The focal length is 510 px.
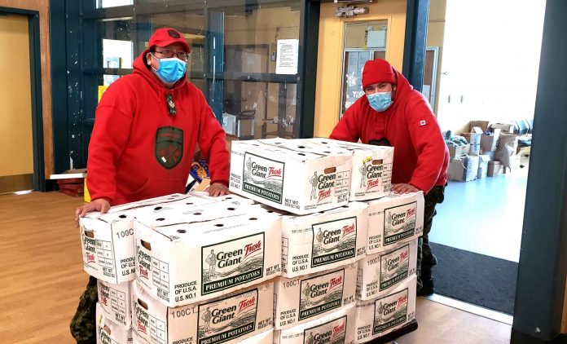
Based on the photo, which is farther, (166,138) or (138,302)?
(166,138)

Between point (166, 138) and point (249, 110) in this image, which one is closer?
point (166, 138)

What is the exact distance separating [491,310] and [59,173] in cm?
519

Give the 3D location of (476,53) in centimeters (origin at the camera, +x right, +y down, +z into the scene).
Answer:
(326, -200, 865)

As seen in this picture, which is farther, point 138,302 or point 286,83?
point 286,83

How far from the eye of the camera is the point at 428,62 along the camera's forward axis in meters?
7.56

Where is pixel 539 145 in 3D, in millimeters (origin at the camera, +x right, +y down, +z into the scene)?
(1325, -137, 2650)

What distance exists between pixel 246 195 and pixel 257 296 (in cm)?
47

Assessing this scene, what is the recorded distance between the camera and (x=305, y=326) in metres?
1.87

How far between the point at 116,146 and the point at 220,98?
2.55 meters

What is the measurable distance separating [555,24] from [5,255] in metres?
3.99

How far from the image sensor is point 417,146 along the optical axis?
8.83ft

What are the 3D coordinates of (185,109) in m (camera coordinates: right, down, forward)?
(-0.47, -0.30, 2.48)

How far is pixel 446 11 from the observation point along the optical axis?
291 inches

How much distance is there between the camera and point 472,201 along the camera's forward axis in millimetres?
6547

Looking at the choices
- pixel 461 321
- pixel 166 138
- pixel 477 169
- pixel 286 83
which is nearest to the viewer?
pixel 166 138

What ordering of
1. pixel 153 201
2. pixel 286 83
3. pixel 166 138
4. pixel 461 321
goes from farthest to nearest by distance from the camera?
1. pixel 286 83
2. pixel 461 321
3. pixel 166 138
4. pixel 153 201

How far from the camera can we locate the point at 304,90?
160 inches

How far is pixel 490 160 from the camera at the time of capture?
27.9 ft

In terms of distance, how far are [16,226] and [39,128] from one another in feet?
5.98

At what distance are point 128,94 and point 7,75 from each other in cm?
445

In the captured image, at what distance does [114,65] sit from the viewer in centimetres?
606

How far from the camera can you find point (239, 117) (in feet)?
15.1
